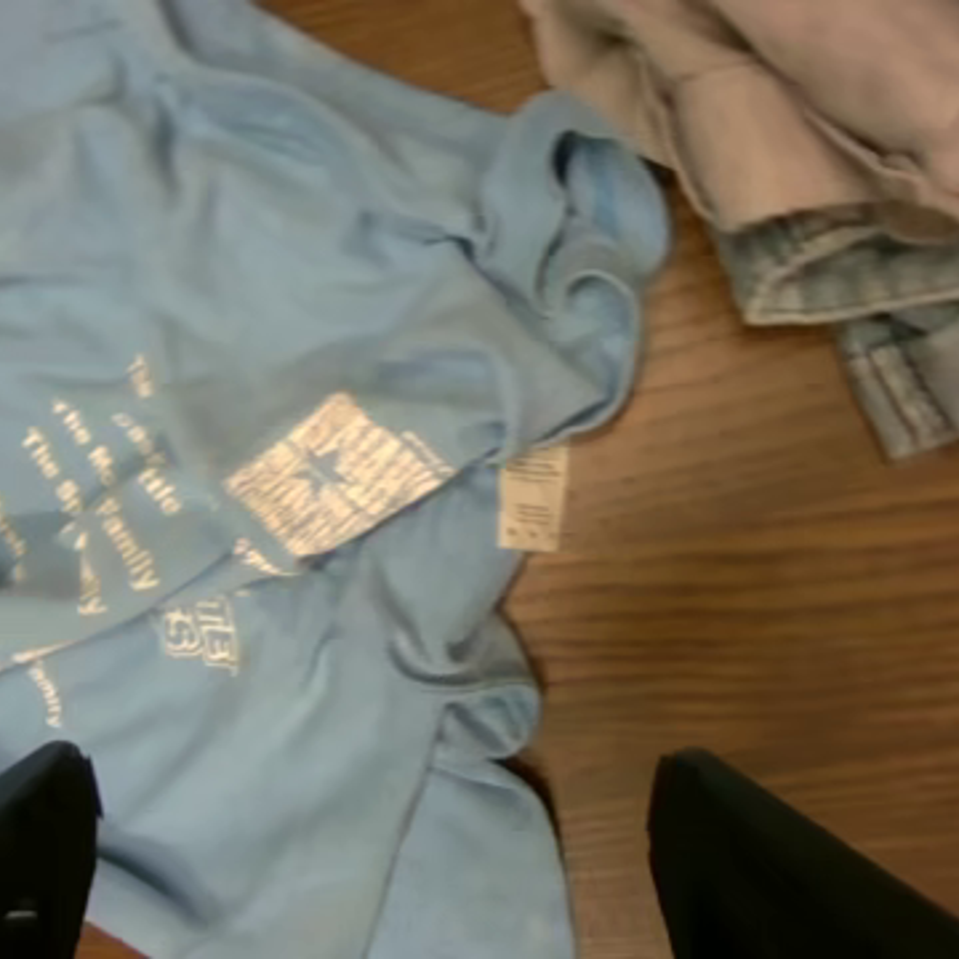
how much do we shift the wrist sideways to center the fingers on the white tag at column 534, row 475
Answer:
Right by 5.4cm.
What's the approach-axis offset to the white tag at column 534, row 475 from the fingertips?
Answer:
19.5cm.
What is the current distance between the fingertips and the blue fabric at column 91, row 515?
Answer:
27.1cm.
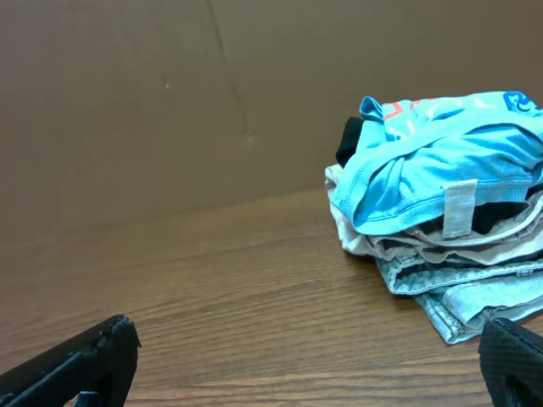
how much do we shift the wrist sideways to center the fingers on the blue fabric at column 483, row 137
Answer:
Right by 14.5cm.
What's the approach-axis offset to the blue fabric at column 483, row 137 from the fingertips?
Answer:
22.9cm.
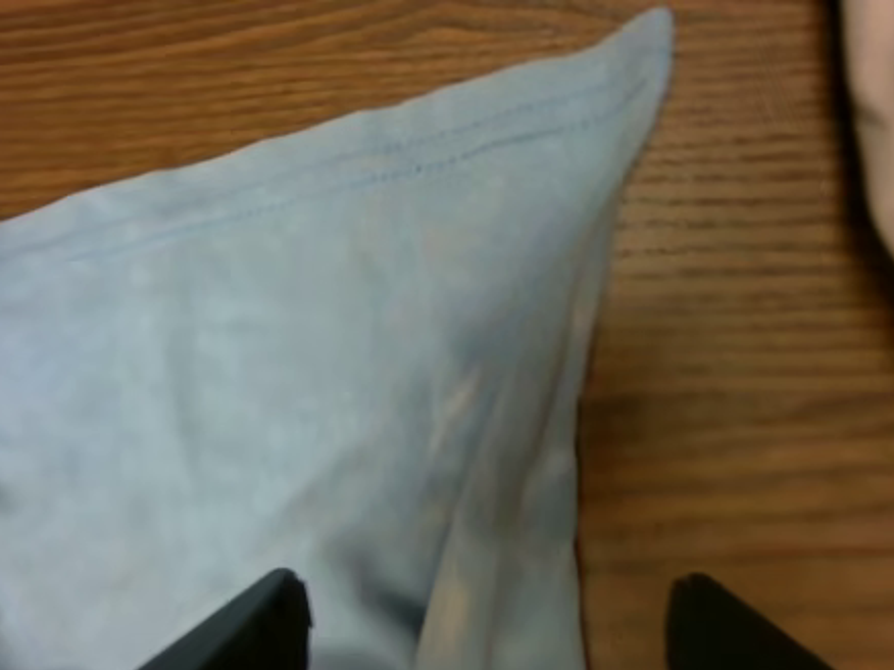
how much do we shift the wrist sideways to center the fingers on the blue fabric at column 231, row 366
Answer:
Left by 5.9cm.
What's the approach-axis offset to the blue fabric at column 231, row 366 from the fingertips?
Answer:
6.8cm.
